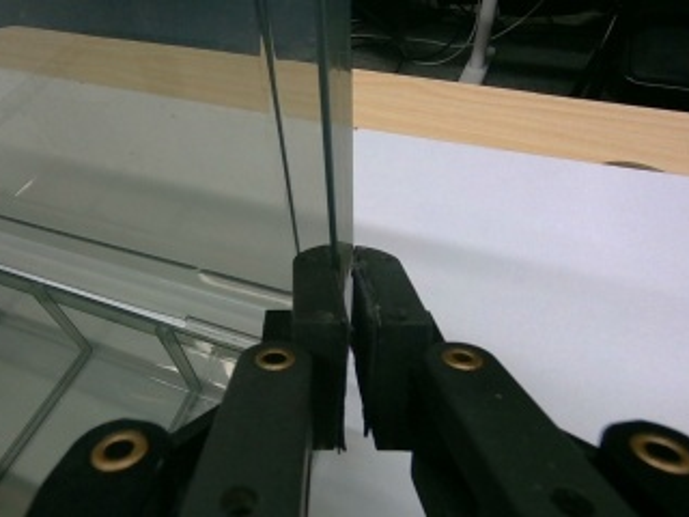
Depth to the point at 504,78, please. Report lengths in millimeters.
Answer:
1466 mm
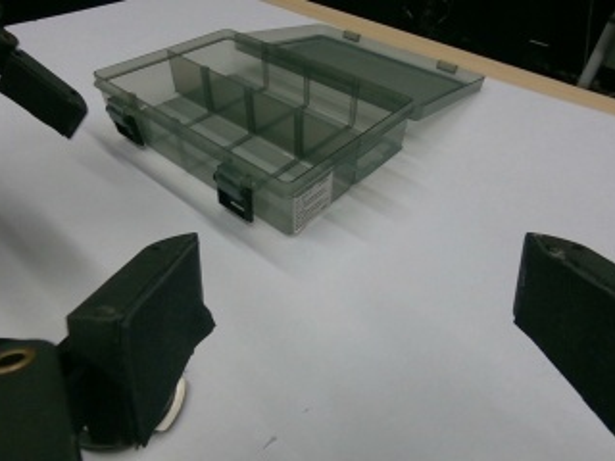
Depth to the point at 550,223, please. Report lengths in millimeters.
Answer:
258 mm
